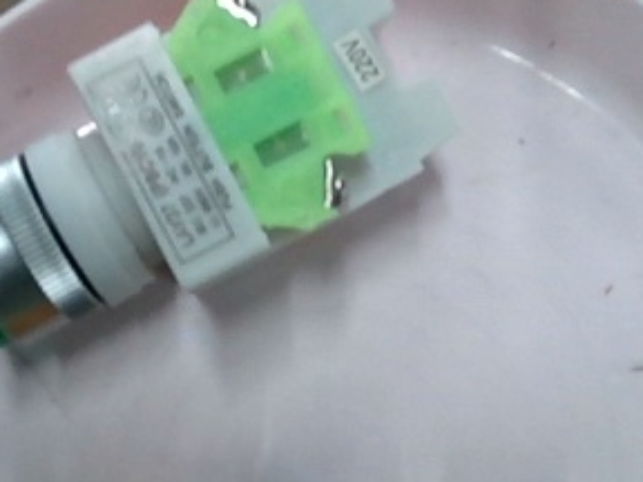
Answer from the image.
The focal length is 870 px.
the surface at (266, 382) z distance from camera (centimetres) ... 14.8
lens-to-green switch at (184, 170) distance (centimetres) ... 12.3
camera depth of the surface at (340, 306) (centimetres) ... 15.1
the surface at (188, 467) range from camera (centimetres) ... 14.6
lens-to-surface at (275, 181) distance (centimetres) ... 12.5
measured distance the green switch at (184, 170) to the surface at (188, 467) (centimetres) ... 5.4
